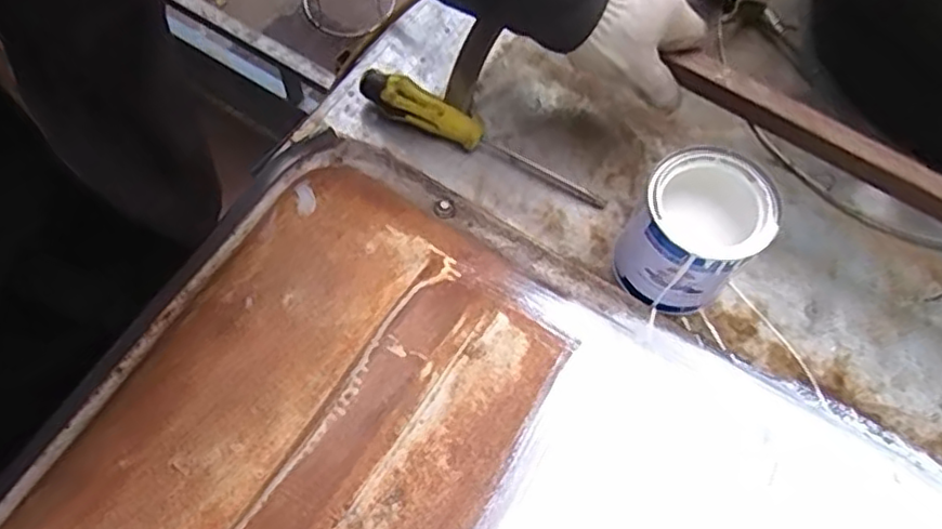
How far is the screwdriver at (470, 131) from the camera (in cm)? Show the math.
Opposite edges: (364, 72), (599, 209)
Physical size across the view ≈ 22.8 cm
Size in the image = sqrt((599 - 364)^2 + (209 - 72)^2) = 272 px
Focal length ≈ 670 px
Depth = focal length * physical size / size in the image = 670 * 22.8 / 272 = 56.2 cm
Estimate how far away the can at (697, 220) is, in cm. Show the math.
Opposite edges: (740, 156), (659, 310)
Physical size across the view ≈ 13.1 cm
Size in the image = sqrt((740 - 659)^2 + (310 - 156)^2) = 174 px
Depth = focal length * physical size / size in the image = 670 * 13.1 / 174 = 50.4 cm
